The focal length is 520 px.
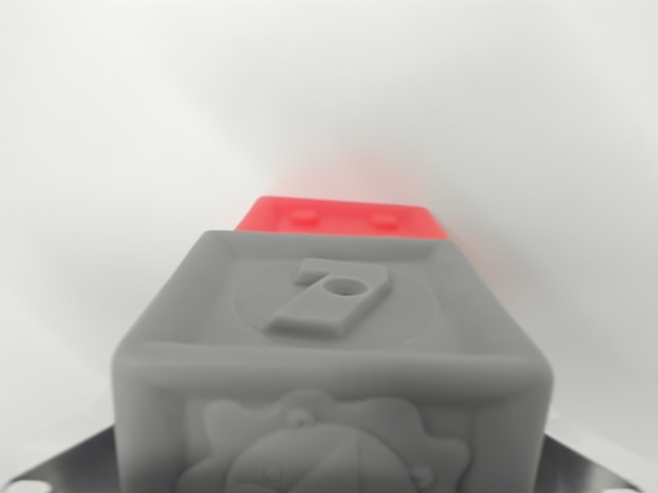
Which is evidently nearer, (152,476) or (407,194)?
(152,476)

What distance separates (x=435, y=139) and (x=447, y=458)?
10.8 centimetres

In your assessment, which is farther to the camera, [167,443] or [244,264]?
[244,264]

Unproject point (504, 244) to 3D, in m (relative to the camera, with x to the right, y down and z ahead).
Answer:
(0.054, -0.001, 0.169)

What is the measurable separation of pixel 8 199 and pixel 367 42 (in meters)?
0.121

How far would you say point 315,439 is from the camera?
71 mm

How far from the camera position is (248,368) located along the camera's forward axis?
0.068 metres

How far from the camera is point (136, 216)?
6.54 inches

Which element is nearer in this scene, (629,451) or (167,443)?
(167,443)

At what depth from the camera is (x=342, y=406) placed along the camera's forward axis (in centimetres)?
7.0

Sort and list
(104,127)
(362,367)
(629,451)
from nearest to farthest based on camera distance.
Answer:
1. (362,367)
2. (104,127)
3. (629,451)

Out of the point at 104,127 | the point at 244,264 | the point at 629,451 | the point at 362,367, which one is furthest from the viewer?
the point at 629,451

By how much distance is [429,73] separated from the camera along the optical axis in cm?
15.4

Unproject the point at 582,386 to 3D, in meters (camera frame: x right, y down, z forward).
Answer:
(0.086, 0.048, 0.184)

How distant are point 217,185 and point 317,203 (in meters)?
0.032

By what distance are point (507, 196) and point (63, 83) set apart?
0.139 m

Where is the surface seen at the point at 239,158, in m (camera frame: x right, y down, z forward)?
(-0.030, -0.028, 0.161)

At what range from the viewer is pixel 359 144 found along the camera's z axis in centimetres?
16.0

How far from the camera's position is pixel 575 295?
0.174 m

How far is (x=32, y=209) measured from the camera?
165 mm

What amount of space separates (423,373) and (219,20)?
0.124 m

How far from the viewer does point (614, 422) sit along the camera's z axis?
188mm

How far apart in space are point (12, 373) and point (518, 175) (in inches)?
7.19
